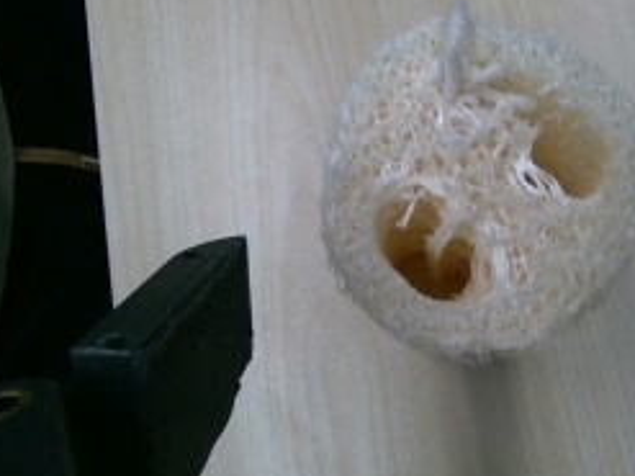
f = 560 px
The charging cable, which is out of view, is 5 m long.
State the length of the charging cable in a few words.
5 m
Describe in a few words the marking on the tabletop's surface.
pale wood grain
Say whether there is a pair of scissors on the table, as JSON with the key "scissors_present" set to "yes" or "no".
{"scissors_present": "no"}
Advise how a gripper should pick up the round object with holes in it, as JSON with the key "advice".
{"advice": "Grip it gently by its outer sides, without squeezing hard enough to crush it or snagging the loose fibers."}
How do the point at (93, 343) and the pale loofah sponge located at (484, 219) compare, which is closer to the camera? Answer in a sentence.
From the camera's viewpoint, the closer of the point at (93, 343) and the pale loofah sponge located at (484, 219) is the point at (93, 343).
